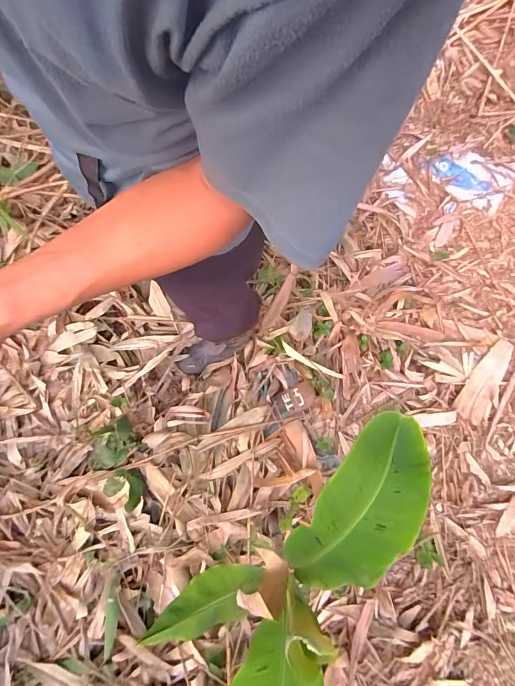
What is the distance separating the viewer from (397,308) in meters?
1.334

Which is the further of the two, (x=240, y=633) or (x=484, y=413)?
(x=484, y=413)

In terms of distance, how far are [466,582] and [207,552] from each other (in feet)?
2.534

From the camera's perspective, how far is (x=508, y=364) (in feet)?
4.307

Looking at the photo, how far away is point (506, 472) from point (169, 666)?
3.880ft

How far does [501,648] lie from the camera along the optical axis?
43.43 inches

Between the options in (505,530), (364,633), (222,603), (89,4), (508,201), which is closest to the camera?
(89,4)

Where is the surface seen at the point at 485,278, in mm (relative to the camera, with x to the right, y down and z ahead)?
(842, -238, 1398)

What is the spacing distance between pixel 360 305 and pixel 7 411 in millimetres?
1234

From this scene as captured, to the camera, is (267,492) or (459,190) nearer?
(267,492)

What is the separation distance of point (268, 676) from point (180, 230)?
73.2 centimetres

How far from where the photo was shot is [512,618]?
44.27 inches

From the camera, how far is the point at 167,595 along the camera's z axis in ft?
3.511

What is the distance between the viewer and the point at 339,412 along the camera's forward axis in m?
1.200

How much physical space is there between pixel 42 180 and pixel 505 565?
6.551 feet

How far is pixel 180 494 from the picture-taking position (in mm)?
1141

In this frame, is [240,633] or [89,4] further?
[240,633]

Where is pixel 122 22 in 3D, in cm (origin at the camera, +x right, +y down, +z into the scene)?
(-5.5, -13.1, 15.5)

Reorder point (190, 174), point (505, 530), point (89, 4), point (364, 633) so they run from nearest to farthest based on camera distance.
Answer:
1. point (89, 4)
2. point (190, 174)
3. point (364, 633)
4. point (505, 530)

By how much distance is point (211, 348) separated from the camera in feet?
4.126

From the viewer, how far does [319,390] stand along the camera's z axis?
1202 mm

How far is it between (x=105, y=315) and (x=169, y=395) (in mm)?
336

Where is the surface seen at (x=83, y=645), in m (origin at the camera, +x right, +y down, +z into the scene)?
(-0.499, 0.867, 1.081)
